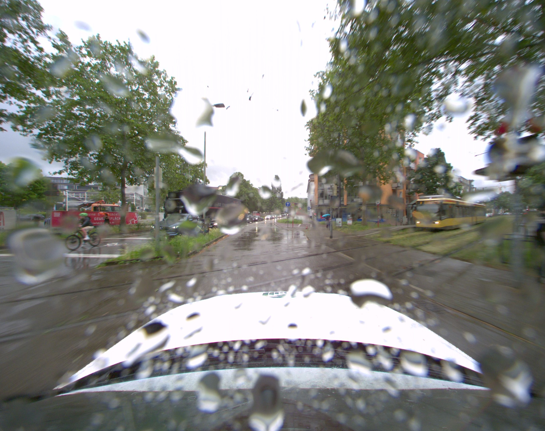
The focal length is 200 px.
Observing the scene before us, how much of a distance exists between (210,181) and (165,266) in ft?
107

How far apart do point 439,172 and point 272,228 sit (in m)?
30.9

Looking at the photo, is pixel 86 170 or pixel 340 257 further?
pixel 86 170

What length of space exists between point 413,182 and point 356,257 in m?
41.1

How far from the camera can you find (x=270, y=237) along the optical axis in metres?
25.1

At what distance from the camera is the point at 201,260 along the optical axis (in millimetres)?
7100

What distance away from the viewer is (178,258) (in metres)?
7.16

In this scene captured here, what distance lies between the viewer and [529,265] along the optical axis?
4843 mm

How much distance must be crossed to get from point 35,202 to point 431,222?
2054 inches

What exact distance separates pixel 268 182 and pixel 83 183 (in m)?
18.0

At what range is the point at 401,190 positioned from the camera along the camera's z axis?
1533 inches

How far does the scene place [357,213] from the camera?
3487cm

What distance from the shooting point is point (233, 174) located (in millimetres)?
67802

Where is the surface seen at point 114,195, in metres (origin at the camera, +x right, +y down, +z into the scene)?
(-32.32, -3.61, 40.61)

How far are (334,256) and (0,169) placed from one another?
1779 inches

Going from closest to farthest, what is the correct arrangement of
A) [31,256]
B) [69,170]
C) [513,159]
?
[513,159], [31,256], [69,170]

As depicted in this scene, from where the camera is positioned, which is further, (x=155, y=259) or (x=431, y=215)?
(x=431, y=215)

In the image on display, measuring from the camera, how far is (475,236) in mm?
13932

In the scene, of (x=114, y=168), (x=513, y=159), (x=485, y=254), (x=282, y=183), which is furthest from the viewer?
(x=282, y=183)

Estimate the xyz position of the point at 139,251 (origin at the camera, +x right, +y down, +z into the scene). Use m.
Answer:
(-4.90, 1.33, 7.31)

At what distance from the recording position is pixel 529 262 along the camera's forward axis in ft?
16.0

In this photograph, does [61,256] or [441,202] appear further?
[441,202]

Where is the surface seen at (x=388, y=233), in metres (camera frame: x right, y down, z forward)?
(8.59, 1.48, 15.57)
